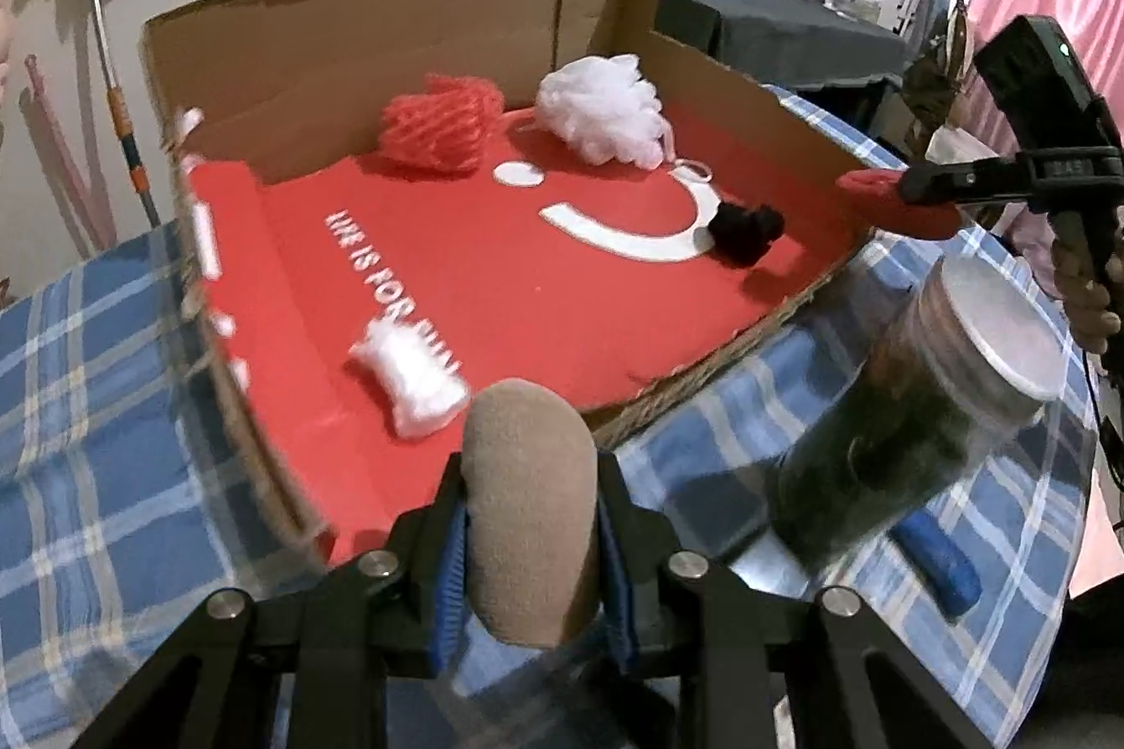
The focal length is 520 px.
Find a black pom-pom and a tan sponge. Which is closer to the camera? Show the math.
Black pom-pom: at (743, 229), depth: about 27.8 cm
Tan sponge: at (530, 511), depth: about 9.2 cm
Depths: 9.2 < 27.8
Closer: tan sponge
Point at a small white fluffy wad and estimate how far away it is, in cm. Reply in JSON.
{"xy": [409, 377], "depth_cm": 19.6}
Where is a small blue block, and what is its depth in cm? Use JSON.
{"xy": [940, 561], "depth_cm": 16.7}
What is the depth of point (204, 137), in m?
0.245
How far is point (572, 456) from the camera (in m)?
0.101
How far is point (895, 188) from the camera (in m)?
0.203
